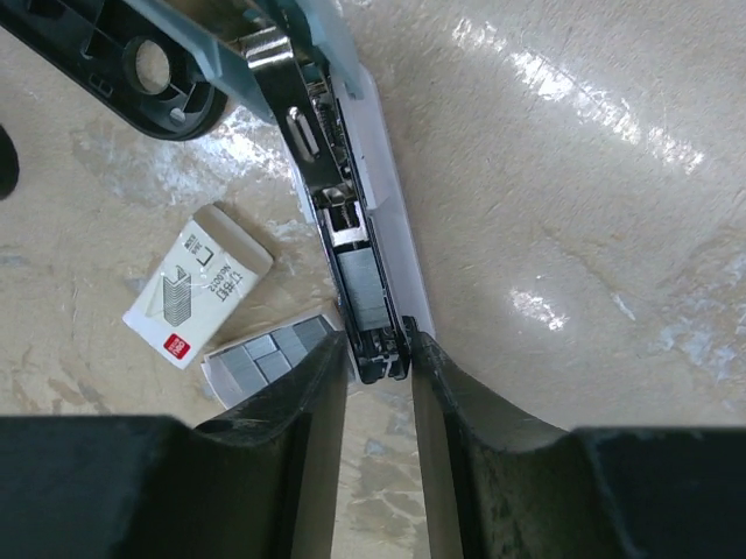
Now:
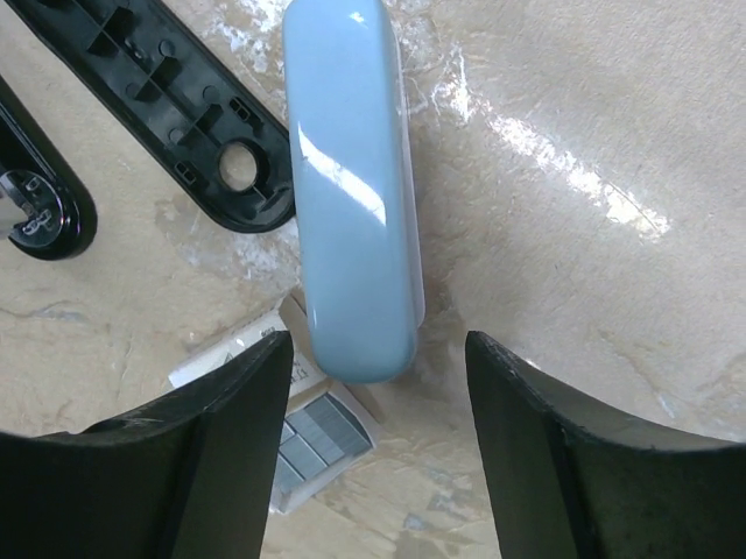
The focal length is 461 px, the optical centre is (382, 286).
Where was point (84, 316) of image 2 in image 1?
[26, 259]
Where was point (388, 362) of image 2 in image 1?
moved
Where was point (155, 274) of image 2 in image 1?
[84, 209]
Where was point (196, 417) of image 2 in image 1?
on the gripper
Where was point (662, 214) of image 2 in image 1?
[601, 85]
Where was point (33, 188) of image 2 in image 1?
out of view
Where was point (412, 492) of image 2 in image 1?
[368, 416]
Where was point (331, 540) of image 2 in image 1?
hidden
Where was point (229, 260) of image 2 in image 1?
[151, 186]
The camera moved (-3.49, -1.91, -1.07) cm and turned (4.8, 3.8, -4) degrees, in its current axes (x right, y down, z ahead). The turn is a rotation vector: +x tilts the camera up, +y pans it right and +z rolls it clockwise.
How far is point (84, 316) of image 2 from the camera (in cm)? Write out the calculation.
Match in image 1: (26, 259)
Lens distortion: small
Without the rotation = (26, 259) rotated by (-4.8, -3.8, 4) degrees = (-22, 270)
Shift in x = -22 - 84 = -106 px
Pixels from centre = -22 - 382 = -404 px
Depth = (focal length × move right - pixels from centre × move ahead) / shift = (461 × (-3.49) - (-404) × (-1.07)) / (-106) = (-1608.89 - 432.28) / (-106) = -2041.17 / (-106) = 19.3 cm
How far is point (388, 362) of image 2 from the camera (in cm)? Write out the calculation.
Match in image 1: it moved, so can't triangulate
Depth ≈ 12.5 cm
